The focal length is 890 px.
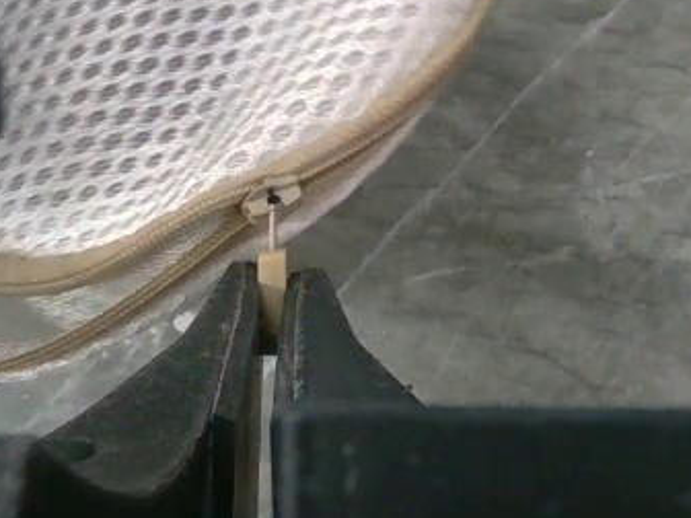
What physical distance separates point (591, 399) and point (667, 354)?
0.91 inches

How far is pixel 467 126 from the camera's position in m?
0.26

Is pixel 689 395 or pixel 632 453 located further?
pixel 689 395

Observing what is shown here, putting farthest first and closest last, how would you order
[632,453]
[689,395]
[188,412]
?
1. [689,395]
2. [188,412]
3. [632,453]

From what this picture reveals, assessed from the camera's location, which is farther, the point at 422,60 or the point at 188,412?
the point at 422,60

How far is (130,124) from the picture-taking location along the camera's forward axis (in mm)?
139

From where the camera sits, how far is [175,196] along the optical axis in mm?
138

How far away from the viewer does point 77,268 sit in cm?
13.7

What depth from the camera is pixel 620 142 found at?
25.1 centimetres

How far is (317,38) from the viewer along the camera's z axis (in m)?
0.14

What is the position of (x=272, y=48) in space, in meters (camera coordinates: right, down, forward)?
(-0.012, -0.034, 0.142)

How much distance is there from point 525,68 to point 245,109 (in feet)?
0.46

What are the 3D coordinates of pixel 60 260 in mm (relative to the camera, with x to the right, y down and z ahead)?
(-44, 0, 137)

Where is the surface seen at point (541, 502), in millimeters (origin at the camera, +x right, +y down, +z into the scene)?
(7, 9, 33)

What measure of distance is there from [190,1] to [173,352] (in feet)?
0.22

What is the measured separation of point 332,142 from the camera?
0.14 metres

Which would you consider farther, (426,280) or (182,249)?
(426,280)

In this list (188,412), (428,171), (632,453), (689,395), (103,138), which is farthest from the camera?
(428,171)

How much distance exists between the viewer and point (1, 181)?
13.8 centimetres

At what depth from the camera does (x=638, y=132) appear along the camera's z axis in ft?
0.82

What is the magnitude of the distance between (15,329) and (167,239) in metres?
0.03
